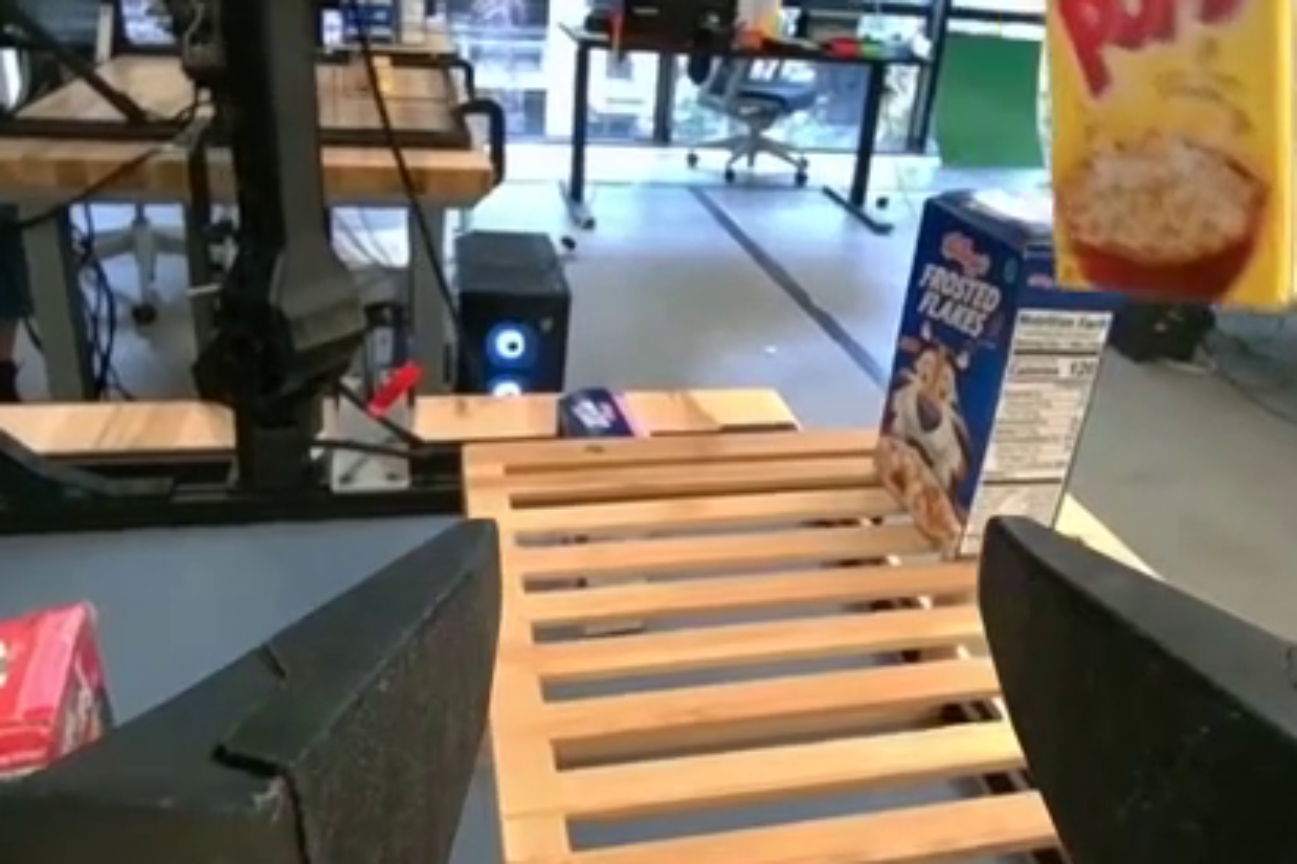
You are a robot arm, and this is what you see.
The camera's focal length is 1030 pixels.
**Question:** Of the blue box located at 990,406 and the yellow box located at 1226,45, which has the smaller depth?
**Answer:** The yellow box is nearer the lens.

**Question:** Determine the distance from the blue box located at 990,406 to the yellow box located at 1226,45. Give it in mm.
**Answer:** They're about 159 millimeters apart.

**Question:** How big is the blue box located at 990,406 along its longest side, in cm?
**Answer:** Best guess, 13.2 centimeters.

